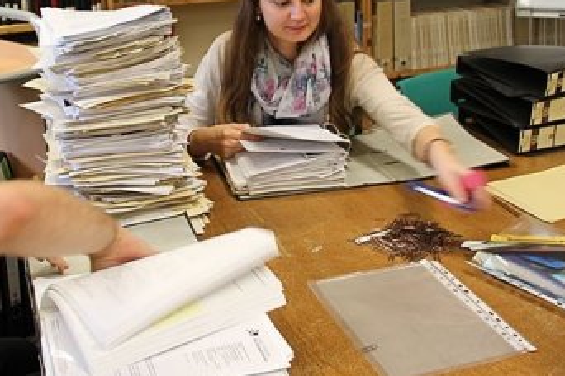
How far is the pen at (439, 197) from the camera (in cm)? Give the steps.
Opposite edges: (409, 182), (472, 208)
Actual span across the view ≈ 13.6 cm
Span in the image = sqrt((472 - 409)^2 + (208 - 182)^2) = 68 px
Focal length ≈ 870 px
Depth = focal length * actual span / span in the image = 870 * 13.6 / 68 = 174.0 cm
